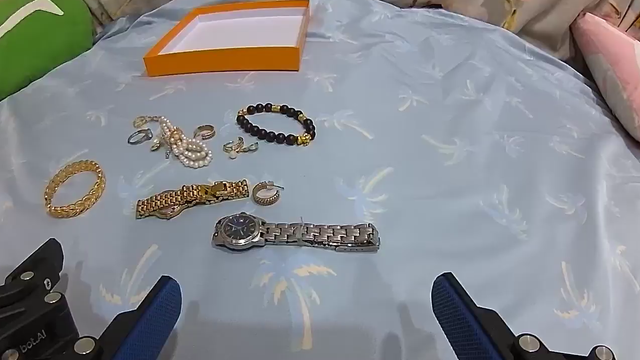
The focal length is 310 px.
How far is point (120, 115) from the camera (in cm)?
28.2
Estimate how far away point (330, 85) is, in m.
0.33
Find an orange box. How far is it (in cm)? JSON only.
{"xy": [256, 35], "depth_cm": 43.2}
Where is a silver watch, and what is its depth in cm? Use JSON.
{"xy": [242, 230], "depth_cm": 17.1}
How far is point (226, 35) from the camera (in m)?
0.43
